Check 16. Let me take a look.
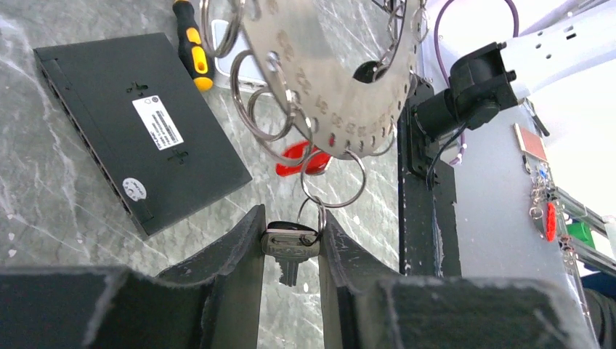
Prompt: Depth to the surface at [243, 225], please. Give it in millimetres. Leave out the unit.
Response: 115

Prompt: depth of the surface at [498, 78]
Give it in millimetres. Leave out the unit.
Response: 385

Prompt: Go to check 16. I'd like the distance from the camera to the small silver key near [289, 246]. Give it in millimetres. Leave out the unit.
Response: 121

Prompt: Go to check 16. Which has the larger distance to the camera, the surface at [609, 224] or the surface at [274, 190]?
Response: surface at [609, 224]

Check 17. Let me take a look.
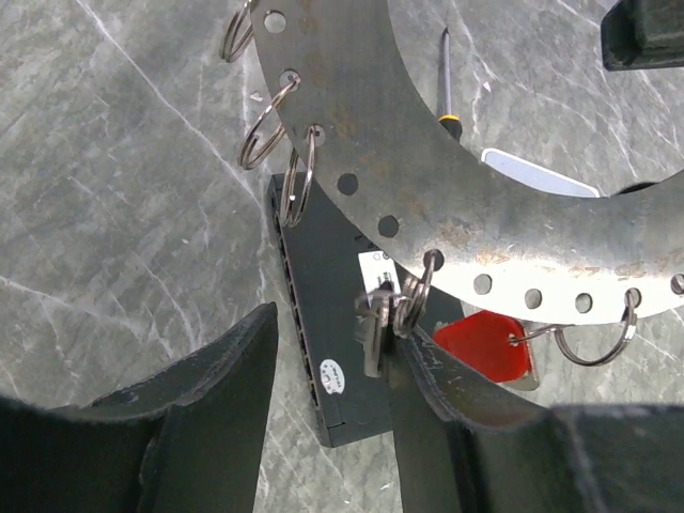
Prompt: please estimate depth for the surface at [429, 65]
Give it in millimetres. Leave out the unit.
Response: 374

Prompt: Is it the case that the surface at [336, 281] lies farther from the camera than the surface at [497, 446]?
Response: yep

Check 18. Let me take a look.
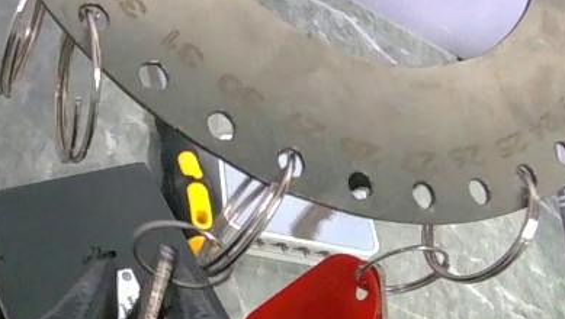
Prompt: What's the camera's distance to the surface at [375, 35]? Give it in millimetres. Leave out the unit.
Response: 615

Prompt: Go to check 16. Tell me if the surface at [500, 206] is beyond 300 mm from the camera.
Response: yep

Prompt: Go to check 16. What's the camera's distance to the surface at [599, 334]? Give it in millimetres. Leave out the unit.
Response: 782

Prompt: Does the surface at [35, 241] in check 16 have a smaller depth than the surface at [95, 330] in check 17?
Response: yep

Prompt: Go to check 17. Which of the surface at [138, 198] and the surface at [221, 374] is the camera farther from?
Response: surface at [138, 198]

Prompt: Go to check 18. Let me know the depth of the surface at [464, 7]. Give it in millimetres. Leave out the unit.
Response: 671

